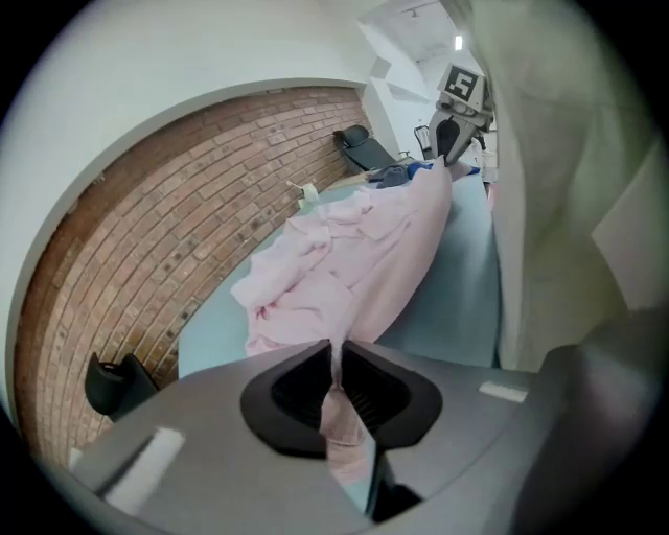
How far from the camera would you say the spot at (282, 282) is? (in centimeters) 32.2 centimeters
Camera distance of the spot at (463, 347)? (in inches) 5.1 inches
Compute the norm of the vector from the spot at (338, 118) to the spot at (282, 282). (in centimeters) 132.8 centimeters
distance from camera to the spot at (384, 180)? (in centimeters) 53.3 centimeters
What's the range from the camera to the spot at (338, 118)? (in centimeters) 95.0 centimeters
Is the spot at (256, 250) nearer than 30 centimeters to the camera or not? no
